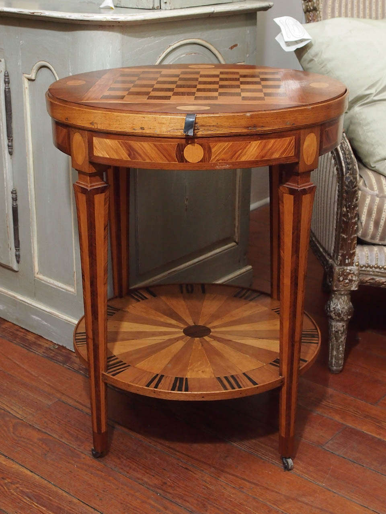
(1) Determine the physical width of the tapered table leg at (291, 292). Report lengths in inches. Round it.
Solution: I'd estimate 2 in.
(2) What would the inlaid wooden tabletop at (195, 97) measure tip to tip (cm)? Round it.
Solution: Approximately 57 cm.
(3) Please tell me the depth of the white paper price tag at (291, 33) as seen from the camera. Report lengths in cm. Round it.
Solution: Around 244 cm.
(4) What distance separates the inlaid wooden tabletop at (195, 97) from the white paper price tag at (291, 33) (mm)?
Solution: ~646 mm
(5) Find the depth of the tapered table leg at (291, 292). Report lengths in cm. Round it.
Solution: 195 cm or so.
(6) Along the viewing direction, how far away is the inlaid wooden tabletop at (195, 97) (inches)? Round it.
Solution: Its depth is about 75 in.
